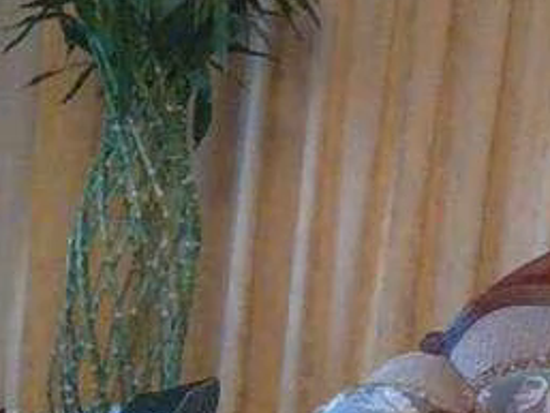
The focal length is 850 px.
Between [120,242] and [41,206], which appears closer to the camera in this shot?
[120,242]

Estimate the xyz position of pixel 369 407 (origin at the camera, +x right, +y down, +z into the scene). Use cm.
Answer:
(16.0, 33.8, 141.2)

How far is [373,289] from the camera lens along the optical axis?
2.487 meters

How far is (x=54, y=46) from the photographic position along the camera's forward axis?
9.138 feet

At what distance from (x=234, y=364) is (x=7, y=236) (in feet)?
2.801

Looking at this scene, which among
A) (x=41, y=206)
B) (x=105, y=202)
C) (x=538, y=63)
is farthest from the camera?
(x=41, y=206)

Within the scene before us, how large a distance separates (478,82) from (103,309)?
1.178 m

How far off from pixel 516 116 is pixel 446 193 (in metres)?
0.296

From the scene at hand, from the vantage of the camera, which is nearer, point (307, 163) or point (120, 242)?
point (120, 242)

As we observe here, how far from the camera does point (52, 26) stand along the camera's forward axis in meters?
2.769

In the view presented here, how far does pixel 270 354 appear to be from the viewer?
2582 mm

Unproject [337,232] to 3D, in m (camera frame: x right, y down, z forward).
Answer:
(0.189, 0.076, 2.510)

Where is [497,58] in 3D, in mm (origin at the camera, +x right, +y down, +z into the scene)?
(628, -417, 2320)

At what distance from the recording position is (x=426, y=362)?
5.819 ft

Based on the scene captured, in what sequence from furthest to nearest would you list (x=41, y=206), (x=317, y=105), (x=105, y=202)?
(x=41, y=206)
(x=317, y=105)
(x=105, y=202)

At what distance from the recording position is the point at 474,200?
235.0 centimetres

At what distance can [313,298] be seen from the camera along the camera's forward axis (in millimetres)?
2514

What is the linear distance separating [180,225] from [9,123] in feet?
3.177

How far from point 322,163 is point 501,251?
23.10 inches

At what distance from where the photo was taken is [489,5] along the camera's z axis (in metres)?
2.325

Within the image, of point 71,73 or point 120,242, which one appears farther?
point 71,73

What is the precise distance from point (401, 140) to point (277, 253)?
0.508m

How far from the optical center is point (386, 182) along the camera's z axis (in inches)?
96.60
